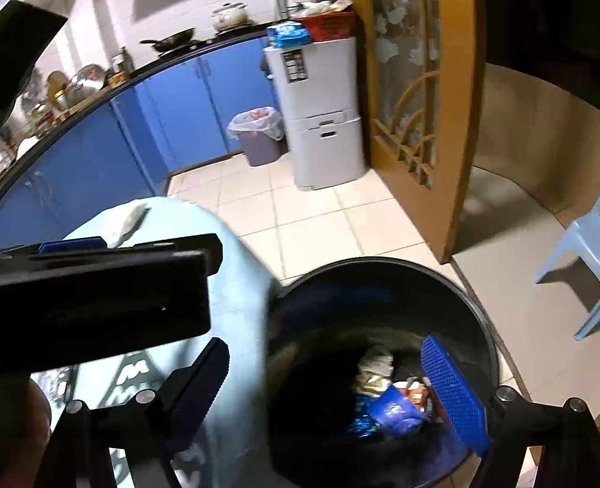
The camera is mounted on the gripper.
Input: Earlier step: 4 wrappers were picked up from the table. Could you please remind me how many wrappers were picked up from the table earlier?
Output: 4 wrappers were picked up from the table.
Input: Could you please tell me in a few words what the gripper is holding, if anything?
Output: Nothing, the jaws look empty
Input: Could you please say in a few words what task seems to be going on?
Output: Putting rubbish in a bin
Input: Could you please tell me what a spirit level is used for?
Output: A spirit level is used to check whether a surface is perfectly horizontal or vertical.
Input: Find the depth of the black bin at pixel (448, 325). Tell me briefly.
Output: Around 0.243 m.
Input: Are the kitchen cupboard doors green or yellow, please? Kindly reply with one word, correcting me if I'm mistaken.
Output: Blue
